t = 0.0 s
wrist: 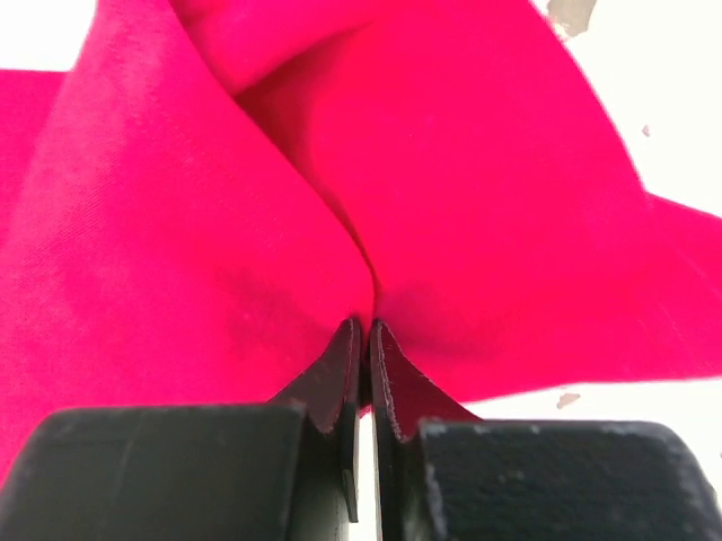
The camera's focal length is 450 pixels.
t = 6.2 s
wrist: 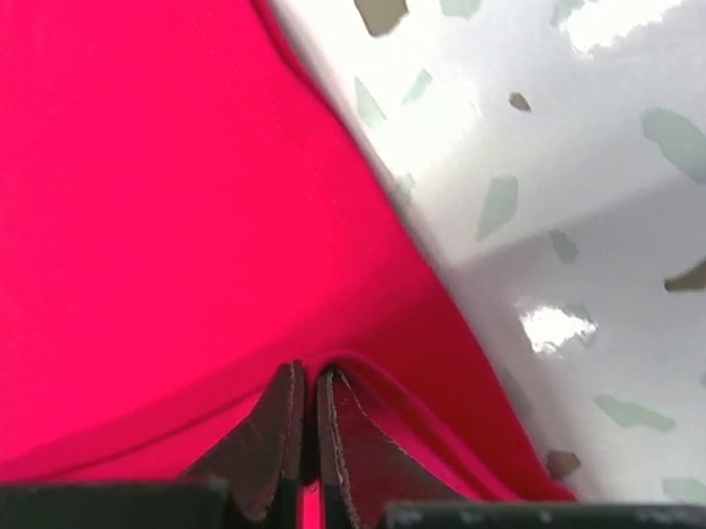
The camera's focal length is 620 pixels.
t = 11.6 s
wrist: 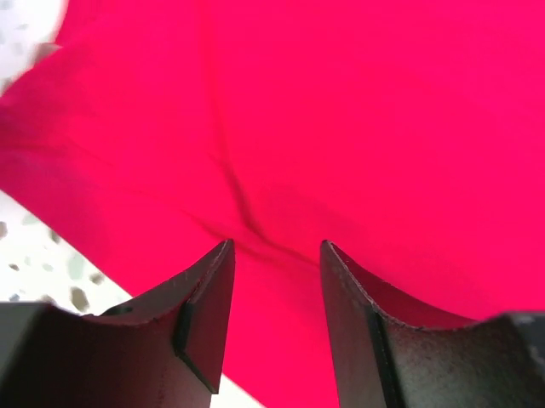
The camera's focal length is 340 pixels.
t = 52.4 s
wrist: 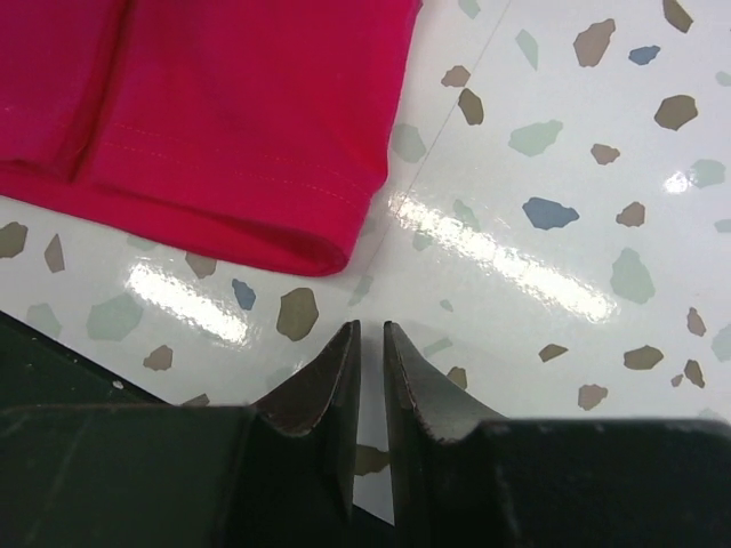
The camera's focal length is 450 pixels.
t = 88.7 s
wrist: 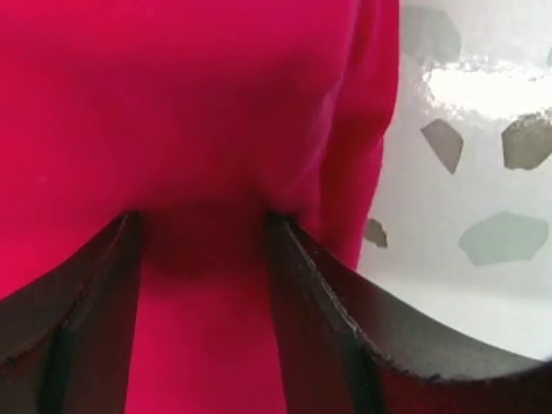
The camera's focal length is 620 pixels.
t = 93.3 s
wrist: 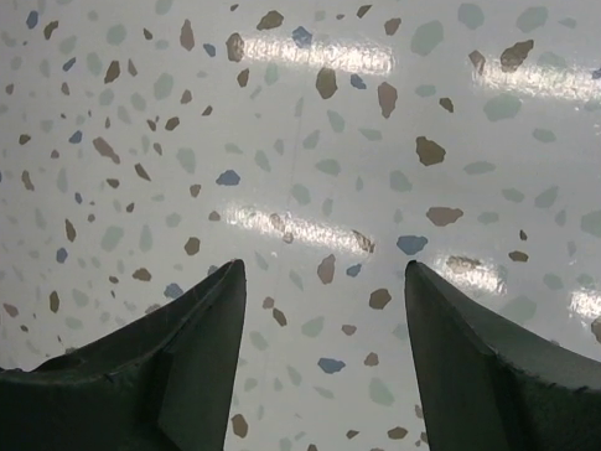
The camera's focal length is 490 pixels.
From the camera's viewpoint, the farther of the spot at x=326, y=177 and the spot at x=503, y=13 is the spot at x=326, y=177.
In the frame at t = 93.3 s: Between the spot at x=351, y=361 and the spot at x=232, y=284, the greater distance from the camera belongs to the spot at x=351, y=361.
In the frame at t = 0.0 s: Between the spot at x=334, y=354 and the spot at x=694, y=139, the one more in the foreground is the spot at x=334, y=354.
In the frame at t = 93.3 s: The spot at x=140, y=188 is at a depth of 380 mm.
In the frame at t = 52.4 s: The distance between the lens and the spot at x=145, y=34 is 159 mm.
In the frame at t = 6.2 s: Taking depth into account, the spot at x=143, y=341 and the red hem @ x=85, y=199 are 60 mm apart.
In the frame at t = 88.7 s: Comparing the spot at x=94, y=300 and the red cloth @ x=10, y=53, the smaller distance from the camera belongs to the spot at x=94, y=300.
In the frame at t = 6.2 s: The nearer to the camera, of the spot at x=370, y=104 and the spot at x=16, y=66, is the spot at x=370, y=104.
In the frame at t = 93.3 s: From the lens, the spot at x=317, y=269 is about 325 mm away.
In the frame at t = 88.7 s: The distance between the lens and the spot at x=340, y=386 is 78 mm.
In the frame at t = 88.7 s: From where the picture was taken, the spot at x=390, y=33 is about 125 mm away.
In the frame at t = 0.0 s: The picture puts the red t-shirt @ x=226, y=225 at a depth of 142 mm.
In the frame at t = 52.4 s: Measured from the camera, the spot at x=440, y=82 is 164 mm away.
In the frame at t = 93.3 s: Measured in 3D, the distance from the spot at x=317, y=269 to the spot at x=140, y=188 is 156 mm.
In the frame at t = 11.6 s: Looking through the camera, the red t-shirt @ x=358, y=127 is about 220 mm away.
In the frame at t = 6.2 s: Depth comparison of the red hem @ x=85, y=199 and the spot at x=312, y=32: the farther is the red hem @ x=85, y=199.
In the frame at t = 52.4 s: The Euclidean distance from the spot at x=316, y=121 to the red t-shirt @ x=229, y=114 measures 31 mm.
